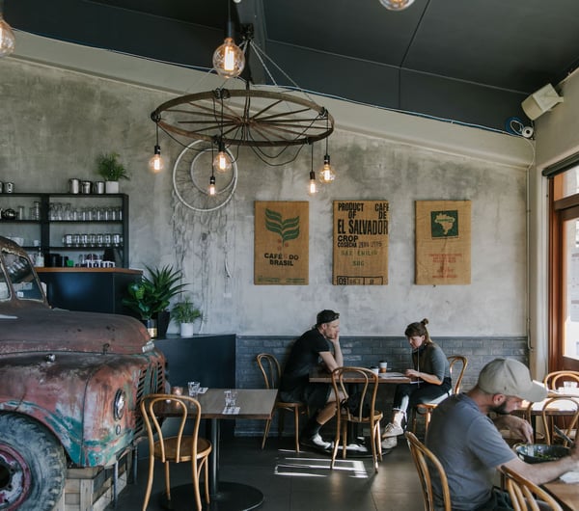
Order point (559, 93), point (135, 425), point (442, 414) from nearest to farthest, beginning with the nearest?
1. point (442, 414)
2. point (135, 425)
3. point (559, 93)

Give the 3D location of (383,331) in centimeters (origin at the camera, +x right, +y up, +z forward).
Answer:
(105, -84, 687)

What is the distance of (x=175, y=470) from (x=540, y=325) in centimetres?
402

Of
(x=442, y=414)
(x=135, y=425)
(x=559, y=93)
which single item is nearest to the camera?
(x=442, y=414)

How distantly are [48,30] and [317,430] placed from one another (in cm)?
523

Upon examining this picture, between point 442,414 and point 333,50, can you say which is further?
point 333,50

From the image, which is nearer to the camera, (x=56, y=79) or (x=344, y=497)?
(x=344, y=497)

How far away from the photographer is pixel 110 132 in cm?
695

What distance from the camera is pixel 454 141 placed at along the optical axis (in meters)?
6.76

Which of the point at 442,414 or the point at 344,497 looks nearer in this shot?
the point at 442,414

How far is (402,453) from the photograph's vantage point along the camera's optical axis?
236 inches

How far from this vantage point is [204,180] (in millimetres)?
6992

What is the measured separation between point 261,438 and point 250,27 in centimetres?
419

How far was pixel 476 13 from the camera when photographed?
5.36 meters

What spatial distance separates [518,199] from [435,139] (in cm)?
115

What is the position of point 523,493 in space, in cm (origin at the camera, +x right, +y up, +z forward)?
(88, -90, 233)

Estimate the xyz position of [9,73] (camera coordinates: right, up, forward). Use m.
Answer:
(-3.14, 2.04, 6.92)

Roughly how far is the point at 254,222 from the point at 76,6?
3.12 metres

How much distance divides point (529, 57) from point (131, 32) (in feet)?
13.9

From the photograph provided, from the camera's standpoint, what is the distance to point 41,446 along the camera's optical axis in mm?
3725

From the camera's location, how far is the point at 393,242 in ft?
22.6

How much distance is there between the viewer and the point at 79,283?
617 centimetres

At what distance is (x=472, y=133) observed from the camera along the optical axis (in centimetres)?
676
